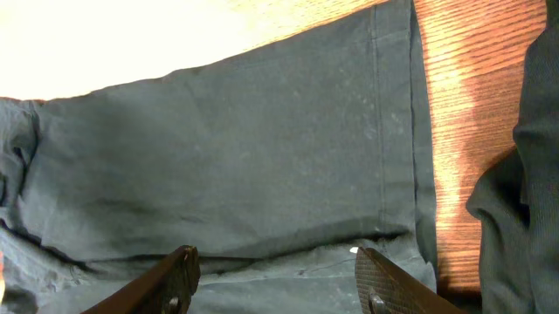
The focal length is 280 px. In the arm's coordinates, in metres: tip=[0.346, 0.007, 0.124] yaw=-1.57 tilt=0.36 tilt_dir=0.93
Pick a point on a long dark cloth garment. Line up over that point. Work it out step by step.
Long dark cloth garment: pixel (251, 157)
Where the gripper would land: (328, 166)
Error right in the image ≈ -0.065 m
Error up in the image ≈ 0.002 m
Image right, in the arm's axes = (cos(yaw), sin(yaw)) = (cos(-1.57), sin(-1.57)) = (0.001, -1.000)
Image up, in the arm's axes = (-sin(yaw), cos(yaw)) = (1.000, 0.001)
Move = error right × image right + error up × image up = -0.065 × (0.001, -1.000) + 0.002 × (1.000, 0.001) = (0.002, 0.065) m
New position = tip + move = (0.346, 0.007) + (0.002, 0.065) = (0.348, 0.072) m
Length of the move = √(0.002² + 0.065²) = 0.065 m
Lined up before moving (within 0.02 m)? 0.065 ≥ 0.02, so no
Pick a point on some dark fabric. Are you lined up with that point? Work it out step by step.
Dark fabric: pixel (513, 203)
Where the gripper would land: (328, 166)
Error right in the image ≈ 0.115 m
Error up in the image ≈ -0.010 m
Image right, in the arm's axes = (cos(yaw), sin(yaw)) = (cos(-1.57), sin(-1.57)) = (0.001, -1.000)
Image up, in the arm's axes = (-sin(yaw), cos(yaw)) = (1.000, 0.001)
Move = error right × image right + error up × image up = 0.115 × (0.001, -1.000) + (-0.010) × (1.000, 0.001) = (-0.010, -0.115) m
New position = tip + move = (0.346, 0.007) + (-0.010, -0.115) = (0.336, -0.108) m
Length of the move = √((-0.010)² + (-0.115)²) = 0.115 m
Lined up (within 0.02 m)? 0.115 ≥ 0.02, so no
